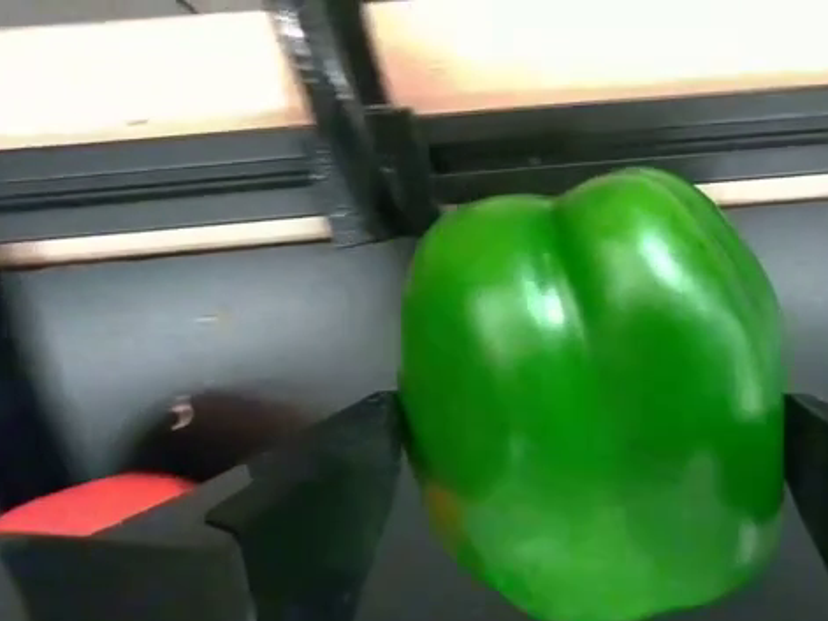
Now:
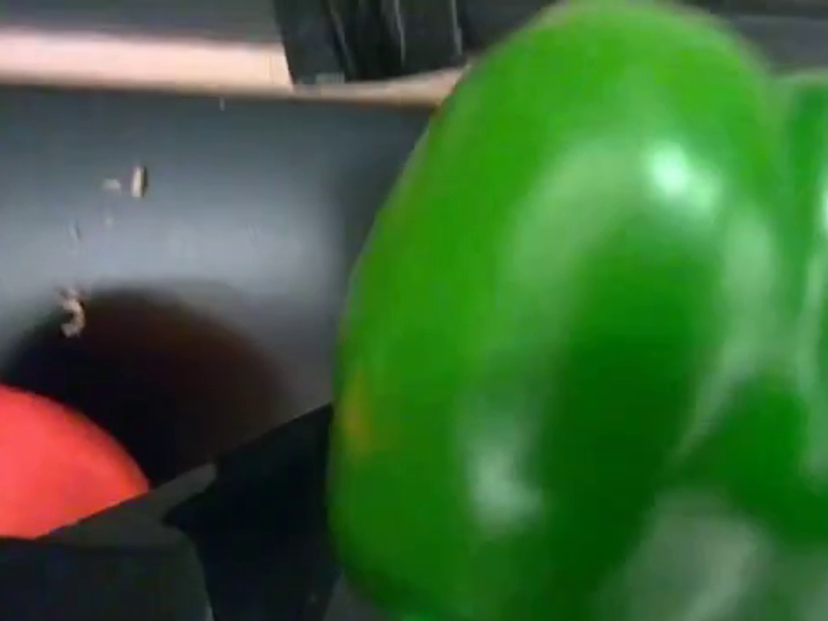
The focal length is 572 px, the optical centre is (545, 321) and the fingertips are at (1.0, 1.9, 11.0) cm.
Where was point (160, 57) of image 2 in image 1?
[233, 231]
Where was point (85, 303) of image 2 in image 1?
[194, 404]
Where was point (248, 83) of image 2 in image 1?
[298, 241]
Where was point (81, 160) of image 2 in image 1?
[180, 307]
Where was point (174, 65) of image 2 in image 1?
[244, 235]
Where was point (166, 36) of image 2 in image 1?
[237, 217]
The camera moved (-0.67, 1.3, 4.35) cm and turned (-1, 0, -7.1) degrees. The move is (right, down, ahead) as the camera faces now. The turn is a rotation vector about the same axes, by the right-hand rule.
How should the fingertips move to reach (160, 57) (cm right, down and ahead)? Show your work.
Match in image 1: (233, 231)
Lens distortion: small
With the camera's turn undone = (233, 231) rotated by (1, 0, 7.1) degrees = (246, 183)
Disparity in y = 183 - 57 = 126 px
Pixels from centre = 183 - 321 = -138 px
Depth = (focal length × move down - pixels from centre × move ahead) / disparity = (572 × 1.3 - (-138) × 4.35) / 126 = (743.6 - (-600.3)) / 126 = 1343.9 / 126 = 10.7 cm
Right of the camera = (x - centre x) × depth / focal length = (160 - 545) × 10.7 / 572 = -7.2 cm
Down from the camera = (y - centre y) × depth / focal length = (57 - 321) × 10.7 / 572 = -4.9 cm
Offset = (right, down, depth) - fingertips = (-7.2, -4.9, 10.7) - (1.0, 1.9, 11.0) = (-8.2, -6.8, -0.3) cm
If I closed now, would that point be between the fingertips? no
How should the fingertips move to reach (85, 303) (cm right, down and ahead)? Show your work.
Match in image 1: (194, 404)
Lens distortion: small
With the camera's turn undone = (194, 404) rotated by (1, 0, 7.1) degrees = (188, 350)
Disparity in x = 188 - 85 = 103 px
Pixels from centre = 188 - 545 = -357 px
Depth = (focal length × move right - pixels from centre × move ahead) / disparity = (572 × (-0.67) - (-357) × 4.35) / 103 = (-383.24 - (-1552.95)) / 103 = 1169.71 / 103 = 11.4 cm
Right of the camera = (x - centre x) × depth / focal length = (85 - 545) × 11.4 / 572 = -9.2 cm
Down from the camera = (y - centre y) × depth / focal length = (303 - 321) × 11.4 / 572 = -0.4 cm
Offset = (right, down, depth) - fingertips = (-9.2, -0.4, 11.4) - (1.0, 1.9, 11.0) = (-10.2, -2.3, 0.4) cm
If I closed now, would that point be between the fingertips? no
